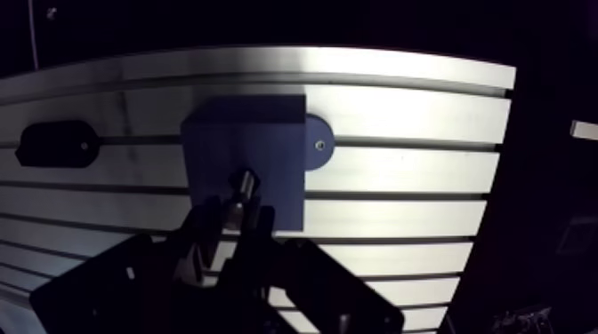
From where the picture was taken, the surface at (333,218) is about 30.2cm away.
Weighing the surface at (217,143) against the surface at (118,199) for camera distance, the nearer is the surface at (217,143).
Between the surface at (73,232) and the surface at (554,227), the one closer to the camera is the surface at (73,232).
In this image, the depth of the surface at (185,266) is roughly 11.6cm.
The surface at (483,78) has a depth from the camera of 23.6cm.
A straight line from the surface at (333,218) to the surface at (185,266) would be 20.0cm long.
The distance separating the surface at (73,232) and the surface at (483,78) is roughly 44.0cm.
